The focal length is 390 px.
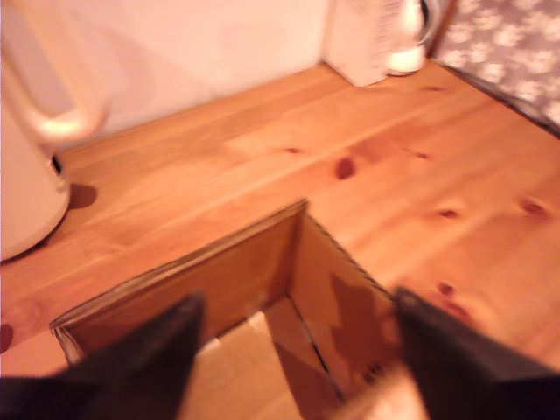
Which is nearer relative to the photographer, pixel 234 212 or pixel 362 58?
pixel 234 212

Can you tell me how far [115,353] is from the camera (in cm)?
8.7

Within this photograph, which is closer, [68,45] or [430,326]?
[430,326]

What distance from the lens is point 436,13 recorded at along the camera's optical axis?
64.6 cm

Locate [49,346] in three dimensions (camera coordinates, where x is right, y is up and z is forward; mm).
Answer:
(-205, -118, 349)

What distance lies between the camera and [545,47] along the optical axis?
0.576m

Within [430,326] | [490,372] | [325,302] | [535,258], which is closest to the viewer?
[490,372]

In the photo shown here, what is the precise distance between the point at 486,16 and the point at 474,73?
0.088 metres

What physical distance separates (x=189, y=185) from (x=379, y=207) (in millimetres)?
231

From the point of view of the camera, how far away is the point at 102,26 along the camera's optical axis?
1.415ft

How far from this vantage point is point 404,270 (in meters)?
0.420

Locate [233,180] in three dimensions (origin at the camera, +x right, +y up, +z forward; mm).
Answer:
(-61, 41, 489)

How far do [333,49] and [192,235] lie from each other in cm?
39.7

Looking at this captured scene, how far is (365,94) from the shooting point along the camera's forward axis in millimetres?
622

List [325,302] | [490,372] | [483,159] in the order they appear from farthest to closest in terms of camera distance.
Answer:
[483,159], [325,302], [490,372]

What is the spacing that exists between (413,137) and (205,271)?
1.408ft

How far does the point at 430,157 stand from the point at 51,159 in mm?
453

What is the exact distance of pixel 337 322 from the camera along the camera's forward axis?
0.872ft

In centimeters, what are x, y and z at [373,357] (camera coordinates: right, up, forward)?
(5.4, -8.7, 23.8)

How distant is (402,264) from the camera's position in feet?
1.393

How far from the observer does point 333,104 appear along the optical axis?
1.974ft

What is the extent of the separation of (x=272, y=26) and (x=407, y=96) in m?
0.235

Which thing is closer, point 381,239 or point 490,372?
point 490,372
